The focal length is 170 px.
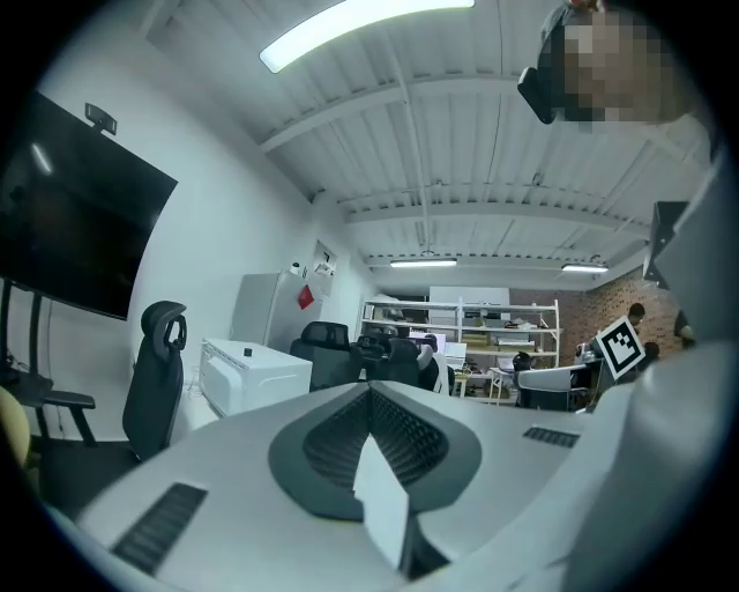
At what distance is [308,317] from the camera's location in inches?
61.99

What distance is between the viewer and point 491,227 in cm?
291.4

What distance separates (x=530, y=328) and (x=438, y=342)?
227.1 cm

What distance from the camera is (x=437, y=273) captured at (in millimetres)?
4878

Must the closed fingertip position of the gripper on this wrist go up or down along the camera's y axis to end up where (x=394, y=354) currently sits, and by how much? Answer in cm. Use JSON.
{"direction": "down", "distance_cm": 44.3}

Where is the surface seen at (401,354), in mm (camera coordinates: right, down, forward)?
(248, 522, 1424)

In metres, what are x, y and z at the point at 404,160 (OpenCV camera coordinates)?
(0.427, -1.739, 1.944)

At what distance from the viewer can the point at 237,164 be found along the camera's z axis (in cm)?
132.9

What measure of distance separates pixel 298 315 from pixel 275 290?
315 millimetres

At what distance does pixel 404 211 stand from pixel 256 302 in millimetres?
2593

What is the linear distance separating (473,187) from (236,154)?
121.63 inches

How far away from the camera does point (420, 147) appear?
5.659 ft

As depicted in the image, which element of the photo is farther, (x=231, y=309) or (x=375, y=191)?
(x=375, y=191)

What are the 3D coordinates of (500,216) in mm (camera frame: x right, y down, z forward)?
(2036, -1209, 2275)

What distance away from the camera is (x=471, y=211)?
2.397 m

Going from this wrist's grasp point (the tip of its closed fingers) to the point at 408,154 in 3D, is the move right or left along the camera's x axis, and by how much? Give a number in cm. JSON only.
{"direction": "right", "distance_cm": 44.9}

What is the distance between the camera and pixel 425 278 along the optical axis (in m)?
5.003

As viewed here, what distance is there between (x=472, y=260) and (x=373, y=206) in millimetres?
2924

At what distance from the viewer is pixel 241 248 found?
152.9cm

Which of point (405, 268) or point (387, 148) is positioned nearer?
point (387, 148)

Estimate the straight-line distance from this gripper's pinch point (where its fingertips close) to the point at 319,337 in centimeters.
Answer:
129.8

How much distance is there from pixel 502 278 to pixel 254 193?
5.658 m

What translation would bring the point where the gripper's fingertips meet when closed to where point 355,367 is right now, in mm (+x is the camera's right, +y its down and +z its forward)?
(-130, 483, 1092)

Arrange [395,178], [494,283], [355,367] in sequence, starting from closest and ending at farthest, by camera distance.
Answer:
[355,367] < [395,178] < [494,283]

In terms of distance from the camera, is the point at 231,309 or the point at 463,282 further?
the point at 463,282

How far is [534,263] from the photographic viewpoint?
3.533m

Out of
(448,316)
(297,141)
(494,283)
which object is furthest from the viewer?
(448,316)
